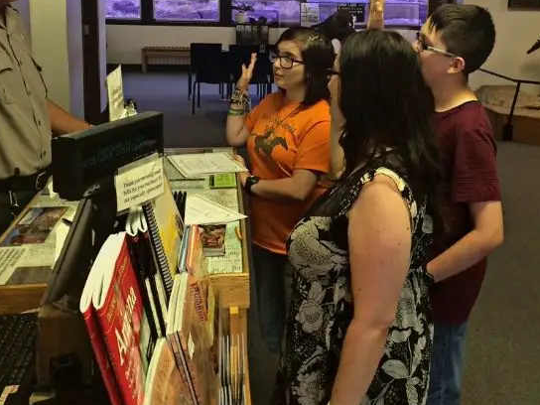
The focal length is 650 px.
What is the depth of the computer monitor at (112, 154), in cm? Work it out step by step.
Edge pixels: (51, 173), (163, 140)
True span ≈ 15.3 cm
Span in pixels = √((163 - 51)² + (173 - 140)²) = 117 px
Distance = focal length · true span / span in pixels = 650 · 15.3 / 117 = 85.0 cm
